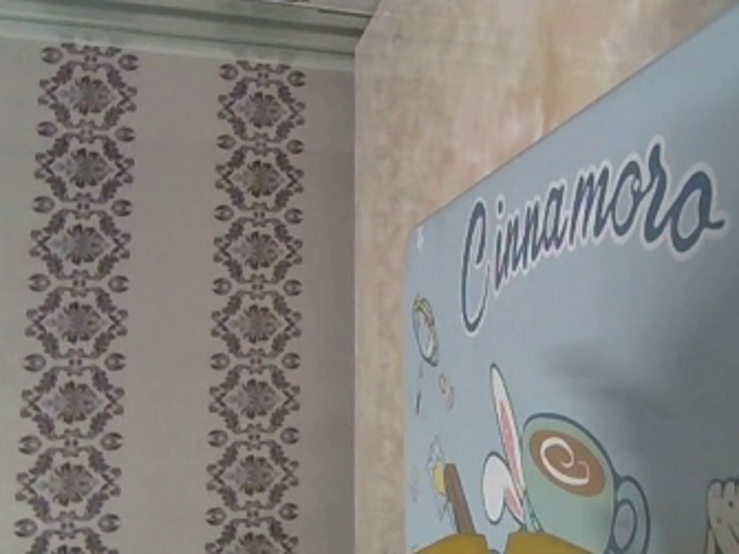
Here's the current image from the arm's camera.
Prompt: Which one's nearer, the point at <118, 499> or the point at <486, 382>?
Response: the point at <486, 382>

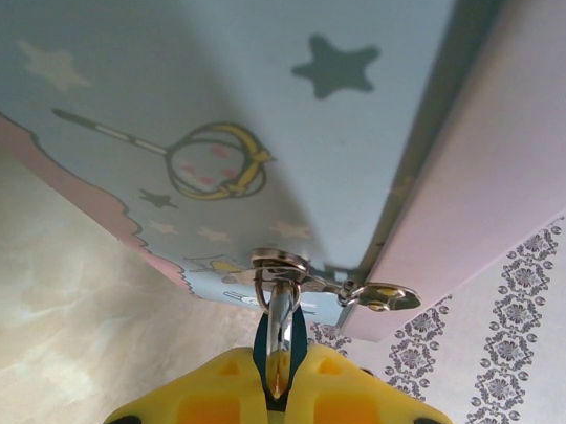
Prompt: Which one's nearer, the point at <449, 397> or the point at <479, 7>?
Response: the point at <479, 7>

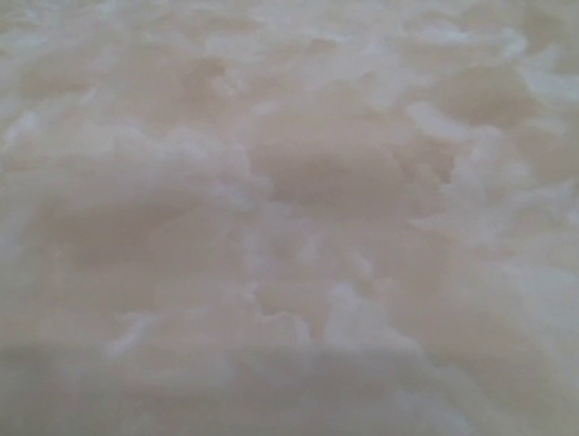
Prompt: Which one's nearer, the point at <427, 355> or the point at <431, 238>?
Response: the point at <427, 355>

